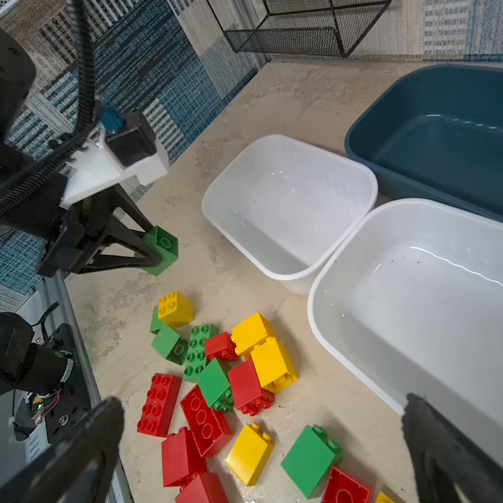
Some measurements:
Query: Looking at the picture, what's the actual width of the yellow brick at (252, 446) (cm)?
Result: 3.6 cm
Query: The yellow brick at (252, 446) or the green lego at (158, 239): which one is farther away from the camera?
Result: The green lego is more distant.
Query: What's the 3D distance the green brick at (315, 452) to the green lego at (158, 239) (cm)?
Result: approx 25.5 cm
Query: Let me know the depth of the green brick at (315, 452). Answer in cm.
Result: 24.5 cm, roughly.
